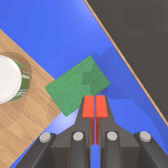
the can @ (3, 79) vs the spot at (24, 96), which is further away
the spot at (24, 96)

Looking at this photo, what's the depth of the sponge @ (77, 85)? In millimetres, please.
about 193 mm

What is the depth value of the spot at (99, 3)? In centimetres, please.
about 79.0 cm

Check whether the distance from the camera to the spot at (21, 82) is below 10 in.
yes

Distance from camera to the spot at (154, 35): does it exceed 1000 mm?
no

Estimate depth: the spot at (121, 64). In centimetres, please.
about 22.8 cm

